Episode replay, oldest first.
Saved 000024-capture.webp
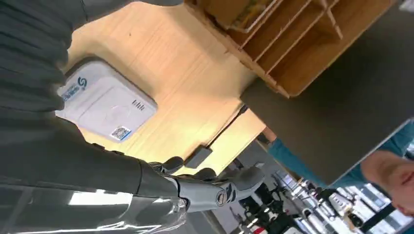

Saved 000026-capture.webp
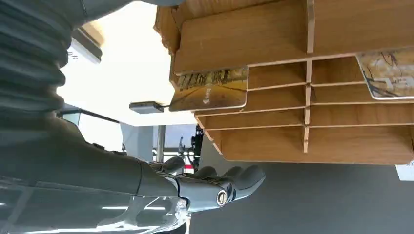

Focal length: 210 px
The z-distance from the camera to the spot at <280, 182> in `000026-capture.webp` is 29.6 cm.
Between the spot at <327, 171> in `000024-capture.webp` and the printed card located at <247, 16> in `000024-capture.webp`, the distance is 23.4 cm.
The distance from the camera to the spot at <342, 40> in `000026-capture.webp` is 13.1 cm.
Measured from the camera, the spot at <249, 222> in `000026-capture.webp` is 28.7 cm away.
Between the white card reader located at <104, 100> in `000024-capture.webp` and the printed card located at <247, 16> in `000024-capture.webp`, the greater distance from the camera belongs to the white card reader.
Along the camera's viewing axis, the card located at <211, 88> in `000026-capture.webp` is 14.7 cm out.
